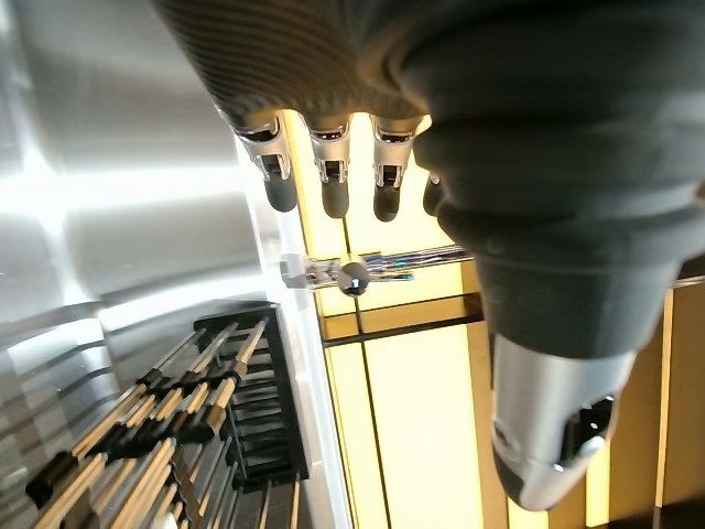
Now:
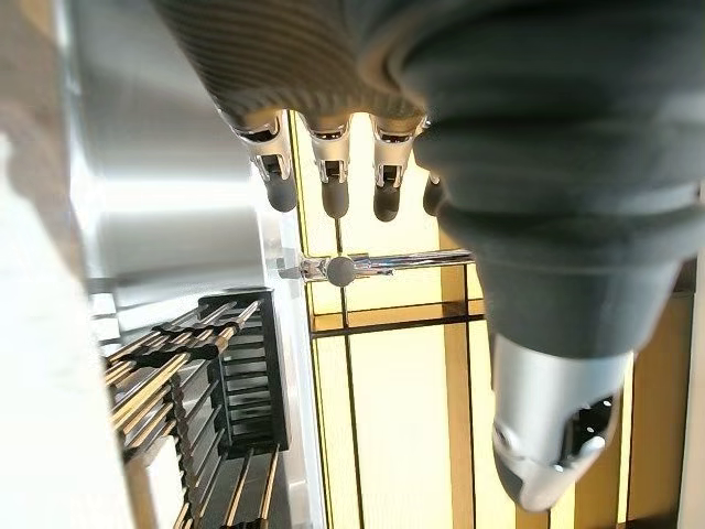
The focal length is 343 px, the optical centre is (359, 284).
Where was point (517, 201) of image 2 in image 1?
on the gripper
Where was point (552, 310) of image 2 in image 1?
on the gripper
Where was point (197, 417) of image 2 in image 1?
[204, 461]
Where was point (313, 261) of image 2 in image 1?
[320, 265]
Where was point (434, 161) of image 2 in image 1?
on the gripper
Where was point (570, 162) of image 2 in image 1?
on the gripper
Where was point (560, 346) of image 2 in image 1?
on the gripper
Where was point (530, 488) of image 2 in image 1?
on the gripper
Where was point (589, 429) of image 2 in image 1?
on the gripper
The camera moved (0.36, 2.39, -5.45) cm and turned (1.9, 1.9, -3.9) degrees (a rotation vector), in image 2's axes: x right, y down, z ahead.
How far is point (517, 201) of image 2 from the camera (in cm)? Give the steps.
Match in image 1: it moves with the camera, so can't triangulate
Depth ≈ 5.4 cm
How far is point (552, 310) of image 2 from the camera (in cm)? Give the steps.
Match in image 1: it moves with the camera, so can't triangulate
Depth ≈ 5.8 cm
